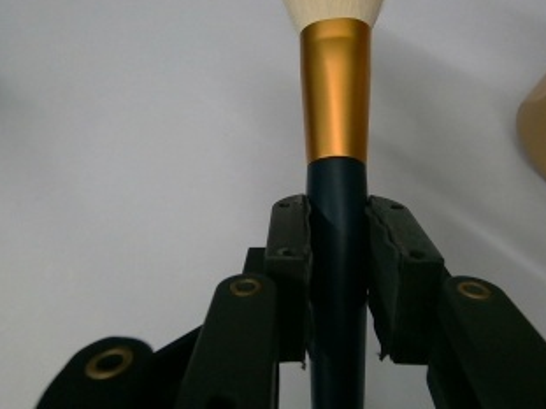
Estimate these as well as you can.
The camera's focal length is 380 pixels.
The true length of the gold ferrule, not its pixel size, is 33 millimetres.
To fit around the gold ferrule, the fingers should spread 17 millimetres.
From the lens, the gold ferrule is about 92 millimetres away.
